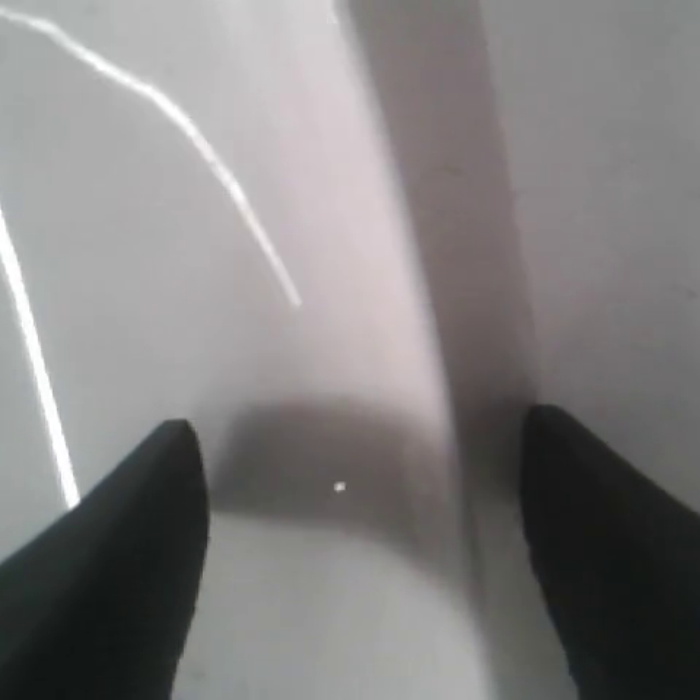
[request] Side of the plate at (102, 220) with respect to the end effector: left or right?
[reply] left
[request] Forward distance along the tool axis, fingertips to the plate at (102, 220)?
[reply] 1.4 cm
